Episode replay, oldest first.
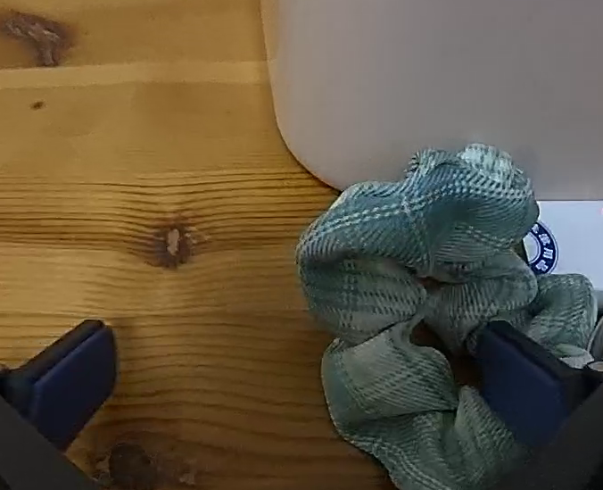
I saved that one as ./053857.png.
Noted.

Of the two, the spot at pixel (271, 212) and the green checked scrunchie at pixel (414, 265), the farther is the spot at pixel (271, 212).
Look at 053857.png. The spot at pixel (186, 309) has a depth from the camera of 179 mm.
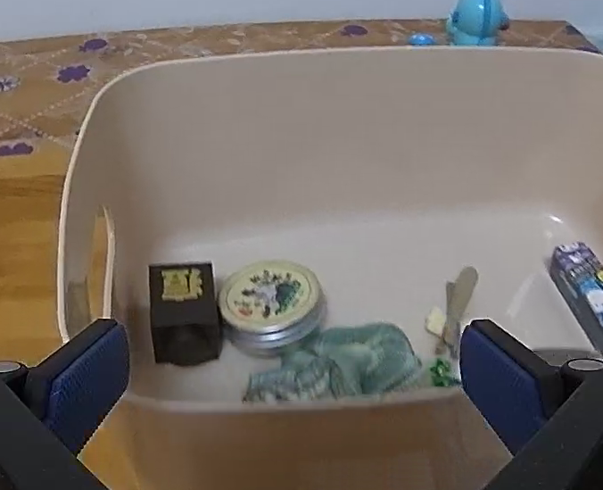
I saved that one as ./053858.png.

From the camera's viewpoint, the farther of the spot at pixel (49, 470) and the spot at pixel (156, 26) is the spot at pixel (156, 26).
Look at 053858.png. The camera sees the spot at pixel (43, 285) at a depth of 364 mm.
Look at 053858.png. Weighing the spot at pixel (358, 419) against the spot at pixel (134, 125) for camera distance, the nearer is the spot at pixel (358, 419).
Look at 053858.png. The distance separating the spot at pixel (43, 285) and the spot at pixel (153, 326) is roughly 99 mm.
